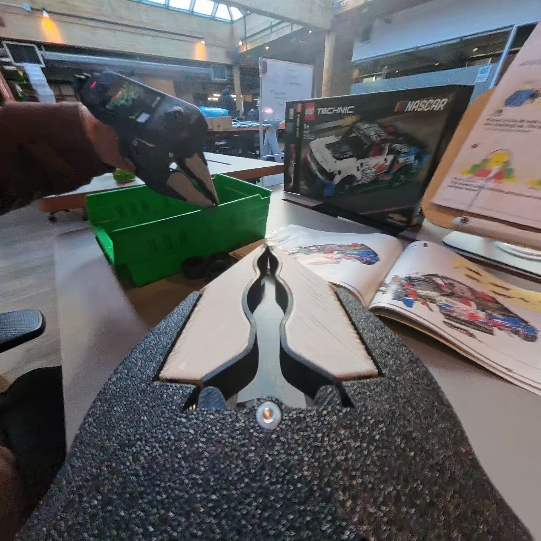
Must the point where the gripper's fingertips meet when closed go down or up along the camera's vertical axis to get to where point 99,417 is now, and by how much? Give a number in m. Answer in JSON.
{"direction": "down", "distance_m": 0.049}

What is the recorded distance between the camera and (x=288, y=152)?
744 millimetres

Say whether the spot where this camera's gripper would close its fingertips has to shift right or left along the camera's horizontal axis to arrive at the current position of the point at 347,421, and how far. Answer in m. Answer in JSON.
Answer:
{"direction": "right", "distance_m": 0.018}

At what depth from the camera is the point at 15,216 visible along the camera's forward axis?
8.889 feet

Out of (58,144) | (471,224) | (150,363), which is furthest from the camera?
(471,224)

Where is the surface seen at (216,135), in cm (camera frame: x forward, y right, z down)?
(326.9, -78.1, -194.2)

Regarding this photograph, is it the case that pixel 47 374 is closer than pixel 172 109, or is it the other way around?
pixel 172 109

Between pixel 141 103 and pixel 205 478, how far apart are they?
10.53 inches

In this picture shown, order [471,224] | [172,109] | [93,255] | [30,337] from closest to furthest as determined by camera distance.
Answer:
[172,109]
[30,337]
[471,224]
[93,255]

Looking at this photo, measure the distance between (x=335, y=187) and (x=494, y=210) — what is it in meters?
0.37

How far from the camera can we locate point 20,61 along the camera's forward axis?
4.33m

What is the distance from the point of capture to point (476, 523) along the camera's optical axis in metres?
0.04

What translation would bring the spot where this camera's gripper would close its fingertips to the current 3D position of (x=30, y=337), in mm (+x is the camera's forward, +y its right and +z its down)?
(173, -344, 110)

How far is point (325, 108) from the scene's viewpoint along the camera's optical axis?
0.59 meters

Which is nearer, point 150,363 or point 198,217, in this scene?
point 150,363

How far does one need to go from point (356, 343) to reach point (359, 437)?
1.16 inches

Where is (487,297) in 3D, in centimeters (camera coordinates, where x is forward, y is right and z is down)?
(31.1, 29.7, 3.7)

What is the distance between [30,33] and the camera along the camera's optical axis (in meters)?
4.53

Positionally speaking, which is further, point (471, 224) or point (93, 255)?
point (93, 255)

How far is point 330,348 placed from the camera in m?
0.07

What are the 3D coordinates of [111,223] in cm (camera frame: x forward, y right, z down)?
(46.2, -32.4, -9.6)

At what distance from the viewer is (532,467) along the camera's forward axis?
16.9 cm

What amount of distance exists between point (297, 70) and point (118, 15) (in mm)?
5177

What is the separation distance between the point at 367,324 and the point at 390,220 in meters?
0.55

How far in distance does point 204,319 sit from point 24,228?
3.51 metres

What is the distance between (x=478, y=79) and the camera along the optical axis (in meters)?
4.42

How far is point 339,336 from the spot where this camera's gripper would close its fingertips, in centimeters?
8.8
